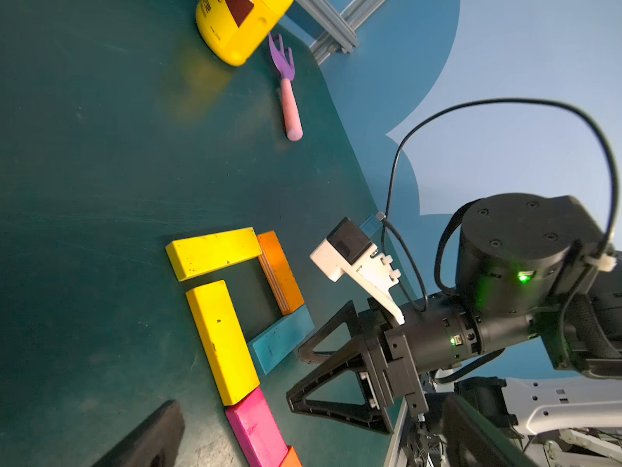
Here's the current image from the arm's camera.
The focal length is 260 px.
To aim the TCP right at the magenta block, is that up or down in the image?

Down.

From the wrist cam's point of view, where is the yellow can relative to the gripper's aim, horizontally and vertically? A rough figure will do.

8 centimetres to the left; 16 centimetres up.

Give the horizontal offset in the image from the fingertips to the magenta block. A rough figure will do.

5 centimetres to the left.

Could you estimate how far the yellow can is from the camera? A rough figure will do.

28 centimetres.

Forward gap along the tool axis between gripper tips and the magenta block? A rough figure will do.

6 centimetres.

